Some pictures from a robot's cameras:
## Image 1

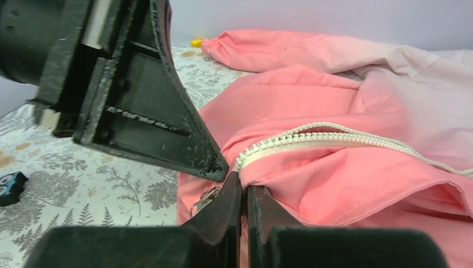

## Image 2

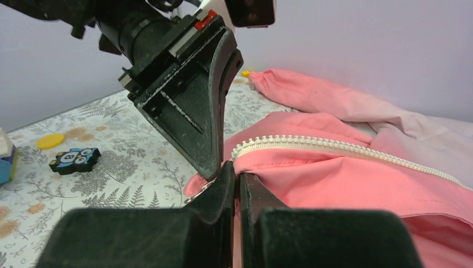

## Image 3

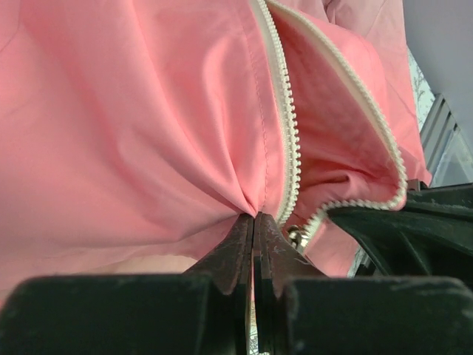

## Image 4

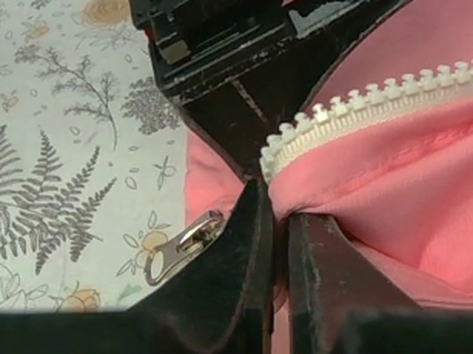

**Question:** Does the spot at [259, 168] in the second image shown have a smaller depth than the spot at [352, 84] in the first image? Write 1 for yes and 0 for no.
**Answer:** 1

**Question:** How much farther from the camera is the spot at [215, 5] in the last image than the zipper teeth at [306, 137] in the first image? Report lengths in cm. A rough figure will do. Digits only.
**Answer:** 9

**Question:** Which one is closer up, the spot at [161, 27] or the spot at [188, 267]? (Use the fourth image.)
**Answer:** spot at [188, 267]

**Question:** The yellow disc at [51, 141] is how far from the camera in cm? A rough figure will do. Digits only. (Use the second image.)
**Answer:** 49

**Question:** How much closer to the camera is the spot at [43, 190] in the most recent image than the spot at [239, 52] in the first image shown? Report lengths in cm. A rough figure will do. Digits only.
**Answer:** 24

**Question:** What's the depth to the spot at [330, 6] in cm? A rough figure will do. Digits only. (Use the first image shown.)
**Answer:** 55

